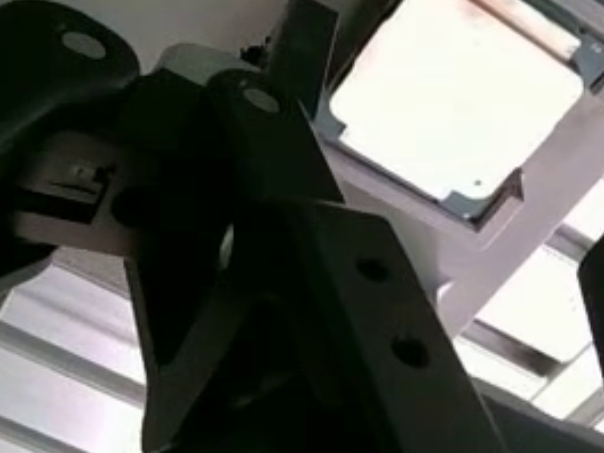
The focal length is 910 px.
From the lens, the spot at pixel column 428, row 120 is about 0.19 meters away.
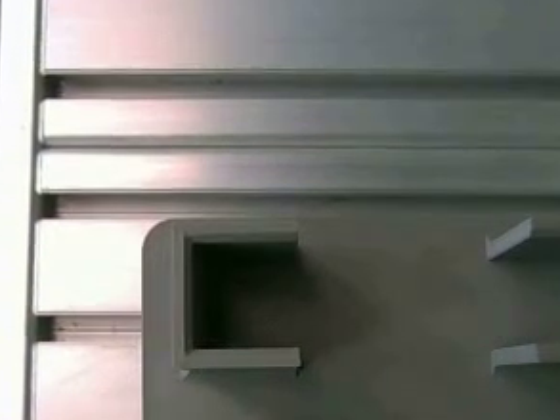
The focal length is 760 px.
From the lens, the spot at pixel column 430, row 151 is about 0.25 meters away.
